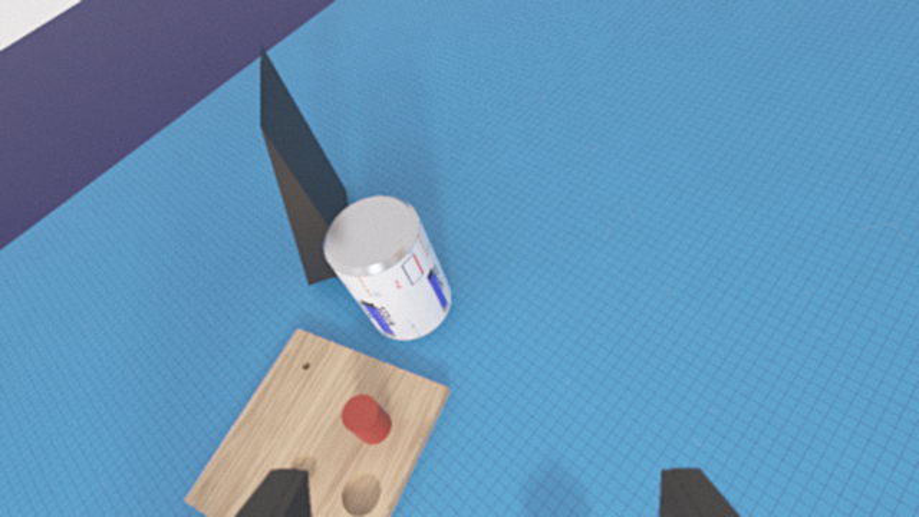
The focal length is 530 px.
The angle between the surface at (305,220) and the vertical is 0°.
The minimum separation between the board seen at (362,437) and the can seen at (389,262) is 1 inch.
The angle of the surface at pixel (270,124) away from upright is 0°.
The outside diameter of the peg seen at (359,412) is 1 inch.
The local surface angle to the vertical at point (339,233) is 89°.
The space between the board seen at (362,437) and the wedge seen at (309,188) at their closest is 2 inches.
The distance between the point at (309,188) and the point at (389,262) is 5 inches.
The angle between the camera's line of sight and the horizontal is 53°.
